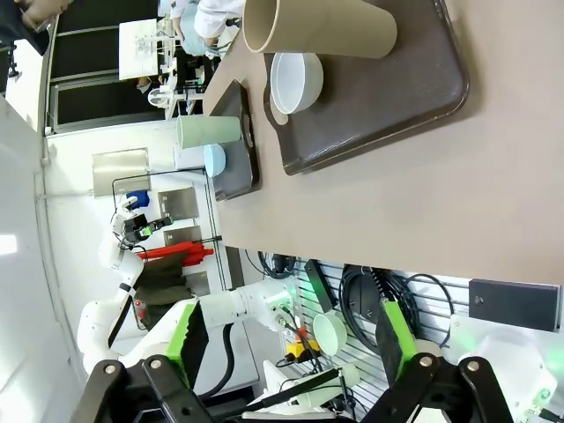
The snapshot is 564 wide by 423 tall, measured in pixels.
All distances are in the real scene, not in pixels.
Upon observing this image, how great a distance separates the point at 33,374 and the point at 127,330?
1592 mm

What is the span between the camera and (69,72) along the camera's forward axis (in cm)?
345.5

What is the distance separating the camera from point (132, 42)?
2674mm

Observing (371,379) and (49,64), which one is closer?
(371,379)

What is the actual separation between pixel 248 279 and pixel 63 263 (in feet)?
8.168

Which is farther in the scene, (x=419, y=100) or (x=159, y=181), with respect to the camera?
(x=159, y=181)

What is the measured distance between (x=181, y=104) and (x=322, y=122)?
3.422 m

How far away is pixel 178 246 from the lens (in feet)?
13.194

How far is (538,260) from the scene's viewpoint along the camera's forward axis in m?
0.221

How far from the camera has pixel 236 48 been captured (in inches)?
30.52

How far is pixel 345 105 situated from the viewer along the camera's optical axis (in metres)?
0.424

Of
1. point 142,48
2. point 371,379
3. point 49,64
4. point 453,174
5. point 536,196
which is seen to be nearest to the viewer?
point 536,196

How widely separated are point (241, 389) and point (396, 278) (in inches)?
191.10

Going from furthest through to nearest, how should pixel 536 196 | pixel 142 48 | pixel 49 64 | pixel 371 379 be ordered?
pixel 49 64 → pixel 142 48 → pixel 371 379 → pixel 536 196

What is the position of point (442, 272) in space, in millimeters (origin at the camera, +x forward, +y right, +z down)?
(328, 176, 60)

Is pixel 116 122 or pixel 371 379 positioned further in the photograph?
pixel 116 122

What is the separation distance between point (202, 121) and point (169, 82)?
8.671ft

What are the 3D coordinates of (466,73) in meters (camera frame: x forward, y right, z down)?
(0.251, 0.173, -0.140)

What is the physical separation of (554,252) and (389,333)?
0.213 metres

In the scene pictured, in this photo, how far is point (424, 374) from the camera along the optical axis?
0.083m

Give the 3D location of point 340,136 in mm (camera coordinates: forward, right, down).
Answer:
(449, 79, -120)

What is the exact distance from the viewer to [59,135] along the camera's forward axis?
344.0 cm

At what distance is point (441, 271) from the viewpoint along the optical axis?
0.329m
